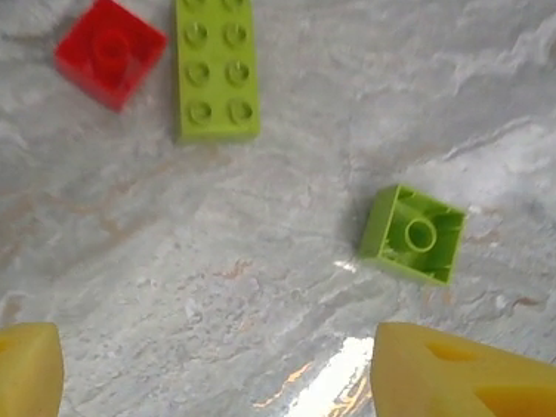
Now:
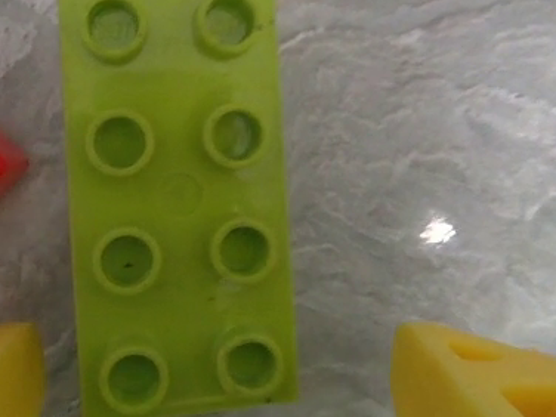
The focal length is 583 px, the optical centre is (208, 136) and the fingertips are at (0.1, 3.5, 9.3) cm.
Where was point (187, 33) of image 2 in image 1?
[220, 1]
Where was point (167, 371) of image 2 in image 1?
[214, 111]
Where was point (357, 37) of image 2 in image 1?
[282, 21]
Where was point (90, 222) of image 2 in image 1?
[187, 59]
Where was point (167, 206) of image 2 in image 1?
[214, 55]
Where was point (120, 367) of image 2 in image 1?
[197, 106]
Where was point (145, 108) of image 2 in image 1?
[206, 23]
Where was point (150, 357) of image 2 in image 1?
[208, 104]
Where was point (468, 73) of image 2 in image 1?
[329, 38]
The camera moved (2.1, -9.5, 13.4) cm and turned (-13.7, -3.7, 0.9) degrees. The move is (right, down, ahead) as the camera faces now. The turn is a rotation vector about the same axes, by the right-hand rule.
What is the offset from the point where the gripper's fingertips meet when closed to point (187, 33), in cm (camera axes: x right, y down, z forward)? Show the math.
In image 1: (220, 1)
Lens distortion: small
Without the rotation = (220, 1) rotated by (13.7, 3.7, -0.9) degrees = (257, -159)
Disparity in y = -159 - 33 = -192 px
Pixels from centre = -159 - 136 = -295 px
Depth = (focal length * move down - pixels from centre * move ahead) / disparity = (583 * (-9.5) - (-295) * 13.4) / (-192) = (-5538.5 - (-3953)) / (-192) = -1585.5 / (-192) = 8.3 cm
Right of the camera = (x - centre x) * depth / focal length = (187 - 208) * 8.3 / 583 = -0.3 cm
Down from the camera = (y - centre y) * depth / focal length = (33 - 136) * 8.3 / 583 = -1.5 cm
Offset = (right, down, depth) - fingertips = (-0.3, -1.5, 8.3) - (0.1, 3.5, 9.3) = (-0.4, -5.0, -1.0) cm
Between the fingers? no
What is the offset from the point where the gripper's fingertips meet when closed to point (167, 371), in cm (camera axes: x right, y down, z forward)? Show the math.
In image 1: (214, 111)
Lens distortion: small
Without the rotation = (214, 111) rotated by (13.7, 3.7, -0.9) degrees = (251, -34)
Disparity in y = -34 - 371 = -405 px
Pixels from centre = -34 - 136 = -170 px
Depth = (focal length * move down - pixels from centre * move ahead) / disparity = (583 * (-9.5) - (-170) * 13.4) / (-405) = (-5538.5 - (-2278)) / (-405) = -3260.5 / (-405) = 8.1 cm
Right of the camera = (x - centre x) * depth / focal length = (167 - 208) * 8.1 / 583 = -0.6 cm
Down from the camera = (y - centre y) * depth / focal length = (371 - 136) * 8.1 / 583 = 3.3 cm
Offset = (right, down, depth) - fingertips = (-0.6, 3.3, 8.1) - (0.1, 3.5, 9.3) = (-0.7, -0.2, -1.2) cm
Between the fingers? yes
